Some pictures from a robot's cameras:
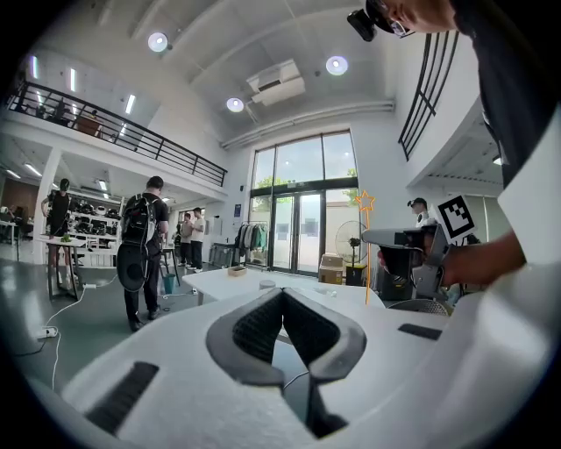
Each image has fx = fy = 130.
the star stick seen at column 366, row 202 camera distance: 298 centimetres
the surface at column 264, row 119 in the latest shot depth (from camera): 457 centimetres
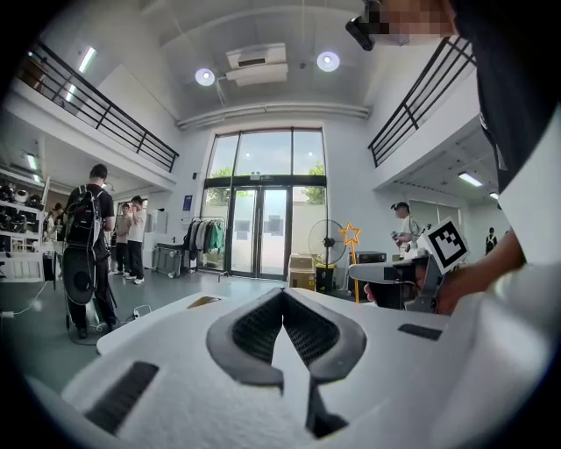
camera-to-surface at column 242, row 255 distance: 351 centimetres
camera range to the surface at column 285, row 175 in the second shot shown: 362 centimetres
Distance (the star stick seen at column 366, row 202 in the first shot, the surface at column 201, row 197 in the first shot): 594 centimetres
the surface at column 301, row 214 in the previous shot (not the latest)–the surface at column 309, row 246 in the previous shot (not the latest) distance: 102 centimetres
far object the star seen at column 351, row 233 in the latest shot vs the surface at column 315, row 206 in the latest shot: the surface at column 315, row 206 in the latest shot
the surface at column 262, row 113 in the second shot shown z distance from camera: 356 centimetres
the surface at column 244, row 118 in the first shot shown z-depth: 469 centimetres
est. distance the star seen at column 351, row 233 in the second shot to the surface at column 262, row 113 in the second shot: 455 centimetres
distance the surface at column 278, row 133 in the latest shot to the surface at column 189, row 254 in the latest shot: 460 centimetres
